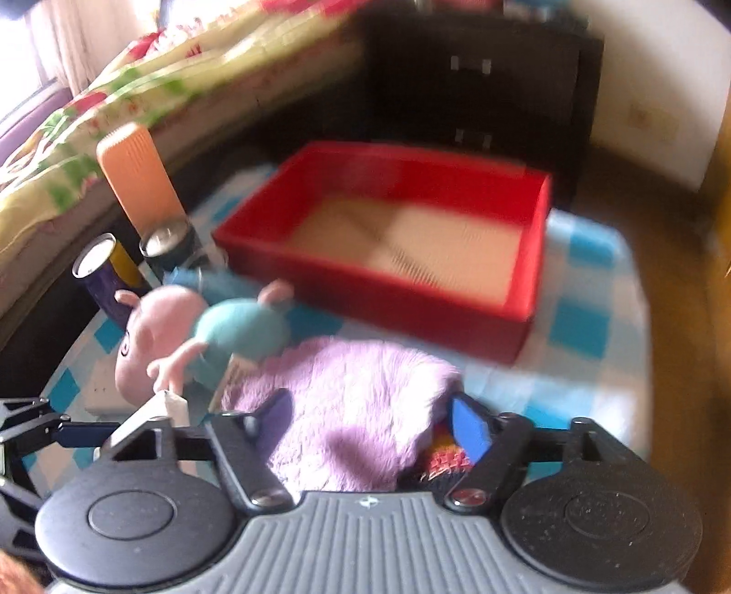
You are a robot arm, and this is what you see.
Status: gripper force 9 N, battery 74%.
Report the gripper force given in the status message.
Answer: 9 N
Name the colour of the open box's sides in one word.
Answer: Red
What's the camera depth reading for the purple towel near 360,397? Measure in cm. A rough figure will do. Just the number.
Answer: 17
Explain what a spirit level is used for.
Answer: A spirit level is used to check whether a surface is perfectly horizontal or vertical.
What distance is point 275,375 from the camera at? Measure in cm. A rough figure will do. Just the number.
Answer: 20
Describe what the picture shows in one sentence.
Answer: A robot gripper is over a light purple cloth on a table with a blue and white checked cover, near a pink plush toy, some cans and an open box.
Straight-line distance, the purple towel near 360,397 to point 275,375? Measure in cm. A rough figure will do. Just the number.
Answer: 6
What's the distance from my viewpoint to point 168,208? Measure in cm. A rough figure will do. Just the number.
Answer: 29
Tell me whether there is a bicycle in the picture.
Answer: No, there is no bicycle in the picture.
